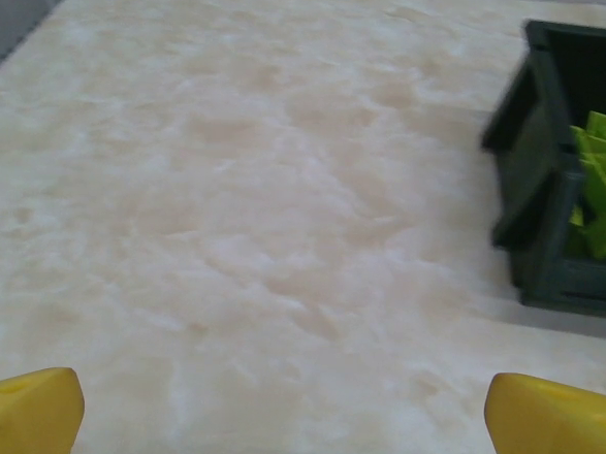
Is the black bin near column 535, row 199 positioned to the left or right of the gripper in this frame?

right

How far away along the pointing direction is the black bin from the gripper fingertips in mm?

131mm

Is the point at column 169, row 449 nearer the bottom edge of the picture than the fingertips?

yes

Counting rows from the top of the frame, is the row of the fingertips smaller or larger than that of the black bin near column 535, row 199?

larger

